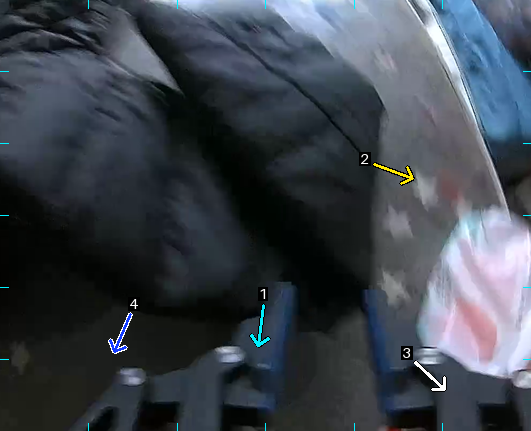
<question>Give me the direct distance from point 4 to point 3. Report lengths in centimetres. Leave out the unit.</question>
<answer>15.5</answer>
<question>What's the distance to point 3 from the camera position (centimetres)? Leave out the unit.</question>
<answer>5.6</answer>
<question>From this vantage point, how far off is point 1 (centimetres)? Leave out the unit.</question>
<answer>8.0</answer>
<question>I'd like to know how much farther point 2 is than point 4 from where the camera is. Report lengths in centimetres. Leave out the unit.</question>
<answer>3.9</answer>
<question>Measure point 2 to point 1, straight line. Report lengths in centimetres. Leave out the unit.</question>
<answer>15.5</answer>
